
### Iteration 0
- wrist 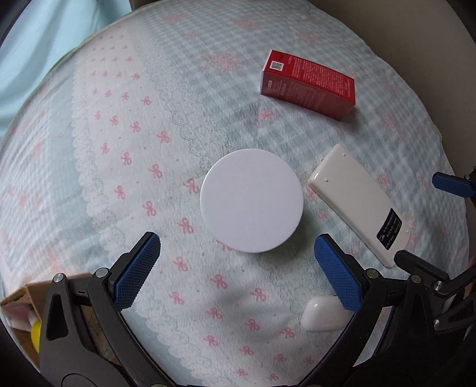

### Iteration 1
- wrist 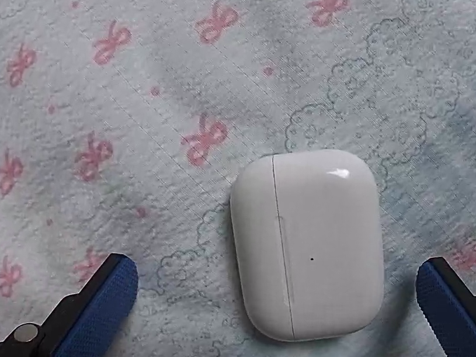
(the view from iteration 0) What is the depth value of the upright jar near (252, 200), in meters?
Estimated at 0.117 m.

